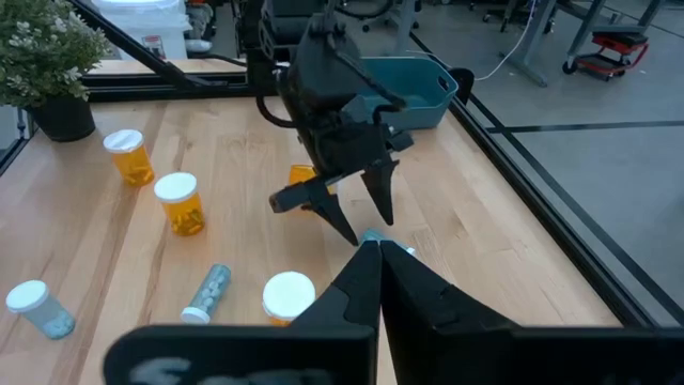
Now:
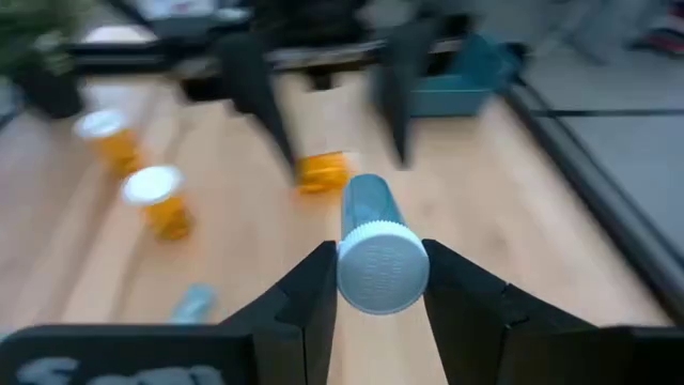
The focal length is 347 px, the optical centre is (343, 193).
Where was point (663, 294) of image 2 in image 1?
[574, 253]
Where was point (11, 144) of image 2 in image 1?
[29, 163]
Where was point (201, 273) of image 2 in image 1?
[218, 258]
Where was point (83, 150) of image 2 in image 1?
[98, 166]
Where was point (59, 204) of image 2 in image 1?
[84, 211]
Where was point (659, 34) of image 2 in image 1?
[590, 60]
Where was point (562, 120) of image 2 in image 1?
[510, 135]
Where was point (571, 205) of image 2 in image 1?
[509, 194]
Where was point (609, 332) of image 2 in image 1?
on the gripper
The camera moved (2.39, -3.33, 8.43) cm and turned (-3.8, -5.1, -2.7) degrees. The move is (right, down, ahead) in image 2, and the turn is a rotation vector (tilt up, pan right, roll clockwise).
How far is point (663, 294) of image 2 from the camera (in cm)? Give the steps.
In image 1: (574, 253)
Lens distortion: small
Without the rotation = (574, 253) rotated by (3.8, 5.1, 2.7) degrees = (616, 245)
Disparity in y = 245 - 294 = -49 px
Pixels from centre = 245 - 193 = 52 px
Depth = (focal length · move down - pixels from centre · move ahead) / disparity = (347 · (-3.33) - 52 · 8.43) / (-49) = (-1155.51 - 438.36) / (-49) = -1593.87 / (-49) = 32.5 cm
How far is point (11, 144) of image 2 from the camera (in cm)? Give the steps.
In image 1: (29, 163)
Lens distortion: small
Without the rotation = (29, 163) rotated by (3.8, 5.1, 2.7) degrees = (81, 129)
Disparity in x = 81 - 11 = 70 px
Pixels from centre = 81 - 343 = -262 px
Depth = (focal length · move right - pixels from centre · move ahead) / disparity = (347 · 2.39 - (-262) · 8.43) / 70 = (829.33 - (-2208.66)) / 70 = 3037.99 / 70 = 43.4 cm
